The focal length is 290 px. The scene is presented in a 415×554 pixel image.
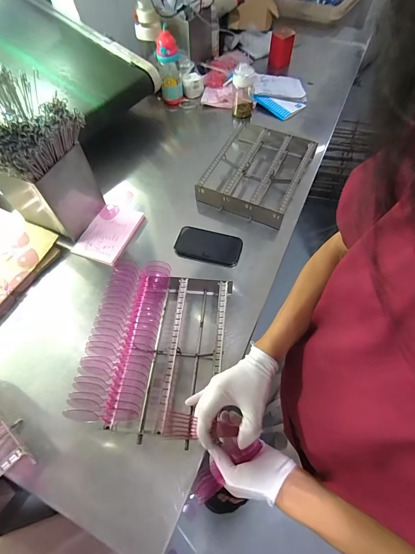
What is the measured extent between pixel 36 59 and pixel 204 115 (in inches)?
21.31

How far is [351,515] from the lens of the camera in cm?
34.5

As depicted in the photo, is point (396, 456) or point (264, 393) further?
point (264, 393)

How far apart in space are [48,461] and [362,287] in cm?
59.3

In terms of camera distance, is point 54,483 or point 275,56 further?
point 275,56

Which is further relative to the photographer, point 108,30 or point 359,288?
point 108,30

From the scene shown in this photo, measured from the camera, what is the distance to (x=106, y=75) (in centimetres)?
91.2

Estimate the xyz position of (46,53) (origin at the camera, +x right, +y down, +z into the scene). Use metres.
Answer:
(-0.486, -0.673, 0.874)

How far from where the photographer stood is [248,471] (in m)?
0.416

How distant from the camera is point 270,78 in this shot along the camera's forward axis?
1.091 meters

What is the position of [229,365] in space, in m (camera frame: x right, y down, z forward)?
(0.044, 0.181, 0.590)

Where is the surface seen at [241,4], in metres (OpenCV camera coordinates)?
(0.140, -1.130, 1.200)

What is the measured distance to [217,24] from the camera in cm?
111.7

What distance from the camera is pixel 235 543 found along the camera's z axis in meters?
1.147

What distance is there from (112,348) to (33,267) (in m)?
0.333

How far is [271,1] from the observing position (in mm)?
1305

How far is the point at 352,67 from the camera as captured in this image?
1.671m

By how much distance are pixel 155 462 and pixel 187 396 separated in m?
0.122

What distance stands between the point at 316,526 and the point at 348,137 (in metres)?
1.767

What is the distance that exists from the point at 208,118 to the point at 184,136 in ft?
0.375

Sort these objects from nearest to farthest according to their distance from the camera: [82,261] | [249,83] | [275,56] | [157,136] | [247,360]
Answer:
[247,360] → [82,261] → [249,83] → [157,136] → [275,56]

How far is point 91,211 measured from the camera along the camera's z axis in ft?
2.649

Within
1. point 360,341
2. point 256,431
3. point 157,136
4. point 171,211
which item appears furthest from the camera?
point 157,136
